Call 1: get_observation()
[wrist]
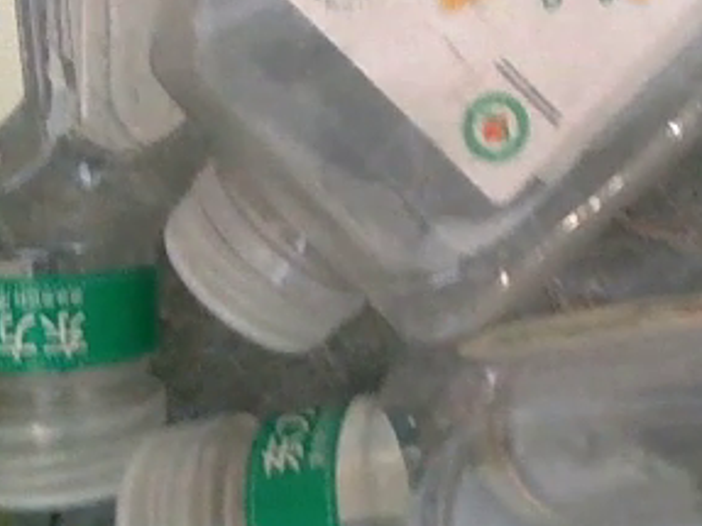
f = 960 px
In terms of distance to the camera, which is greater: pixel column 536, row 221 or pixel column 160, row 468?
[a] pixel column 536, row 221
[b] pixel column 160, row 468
b
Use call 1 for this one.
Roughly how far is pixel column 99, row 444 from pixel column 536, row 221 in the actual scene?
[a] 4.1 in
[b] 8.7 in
a
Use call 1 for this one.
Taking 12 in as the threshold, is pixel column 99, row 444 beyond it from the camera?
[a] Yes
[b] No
b
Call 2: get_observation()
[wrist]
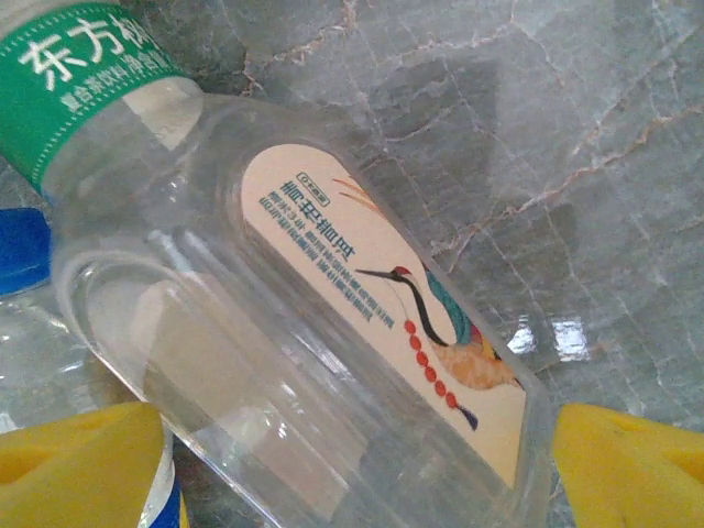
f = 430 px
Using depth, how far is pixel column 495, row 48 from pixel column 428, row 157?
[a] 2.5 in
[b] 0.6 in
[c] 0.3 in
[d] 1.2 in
d
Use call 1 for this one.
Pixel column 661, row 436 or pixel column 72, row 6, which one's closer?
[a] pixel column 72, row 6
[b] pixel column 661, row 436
b
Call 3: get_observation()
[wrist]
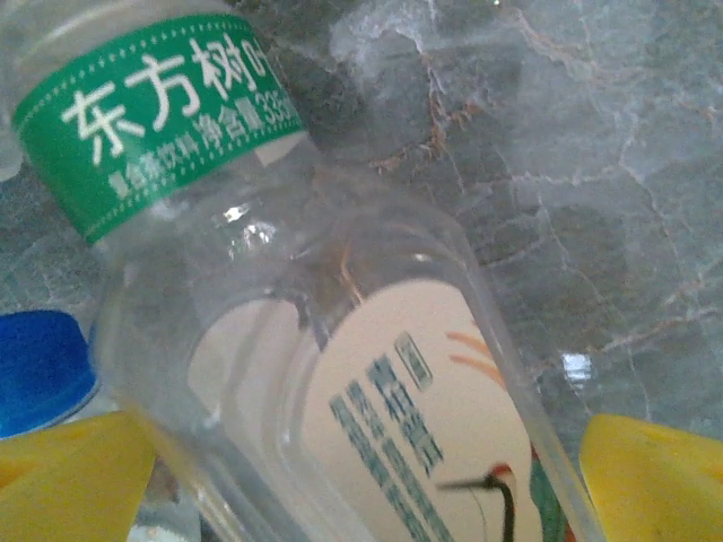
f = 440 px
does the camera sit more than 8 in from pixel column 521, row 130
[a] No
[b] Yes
a
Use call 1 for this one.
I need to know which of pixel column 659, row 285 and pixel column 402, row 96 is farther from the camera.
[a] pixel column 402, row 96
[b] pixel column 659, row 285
b
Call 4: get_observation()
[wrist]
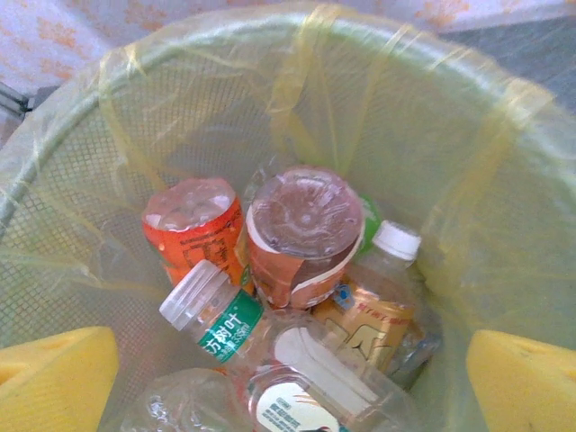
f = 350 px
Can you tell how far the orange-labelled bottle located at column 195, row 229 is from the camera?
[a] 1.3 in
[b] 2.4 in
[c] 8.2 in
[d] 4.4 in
c
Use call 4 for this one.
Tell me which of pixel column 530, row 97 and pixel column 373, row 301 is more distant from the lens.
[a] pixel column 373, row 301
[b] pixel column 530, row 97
a
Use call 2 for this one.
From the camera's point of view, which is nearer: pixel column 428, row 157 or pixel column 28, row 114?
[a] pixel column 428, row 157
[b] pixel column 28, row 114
b
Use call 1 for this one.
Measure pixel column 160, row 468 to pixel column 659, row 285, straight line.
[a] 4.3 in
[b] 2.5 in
a
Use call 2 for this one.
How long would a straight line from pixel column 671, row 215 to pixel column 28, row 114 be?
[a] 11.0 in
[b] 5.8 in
b
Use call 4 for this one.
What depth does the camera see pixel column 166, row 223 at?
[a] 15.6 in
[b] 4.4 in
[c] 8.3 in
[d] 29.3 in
c
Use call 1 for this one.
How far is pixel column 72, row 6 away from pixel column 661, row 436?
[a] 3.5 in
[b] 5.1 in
b
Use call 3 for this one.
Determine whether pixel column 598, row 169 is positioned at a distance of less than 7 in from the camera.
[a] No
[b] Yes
b
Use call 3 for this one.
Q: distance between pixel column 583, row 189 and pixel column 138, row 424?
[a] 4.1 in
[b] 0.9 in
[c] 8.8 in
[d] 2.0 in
a
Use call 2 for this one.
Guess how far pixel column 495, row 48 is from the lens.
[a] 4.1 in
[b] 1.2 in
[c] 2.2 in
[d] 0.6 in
a
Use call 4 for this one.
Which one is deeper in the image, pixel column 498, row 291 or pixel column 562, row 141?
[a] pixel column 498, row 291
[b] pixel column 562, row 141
a
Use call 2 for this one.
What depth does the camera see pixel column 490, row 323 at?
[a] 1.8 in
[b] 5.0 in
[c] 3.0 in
b
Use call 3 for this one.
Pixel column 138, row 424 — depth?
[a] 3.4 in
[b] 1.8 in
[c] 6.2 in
a
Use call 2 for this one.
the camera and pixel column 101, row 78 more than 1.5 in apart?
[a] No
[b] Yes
b
